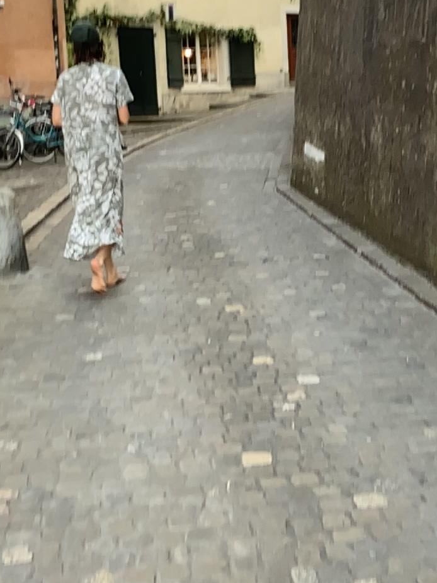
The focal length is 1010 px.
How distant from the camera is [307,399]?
428 centimetres

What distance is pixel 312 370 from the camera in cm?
465

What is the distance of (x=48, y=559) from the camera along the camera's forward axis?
3.04 meters

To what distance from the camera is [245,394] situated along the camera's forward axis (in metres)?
4.36

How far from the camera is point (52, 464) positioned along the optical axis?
3681 mm

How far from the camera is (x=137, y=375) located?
462 centimetres
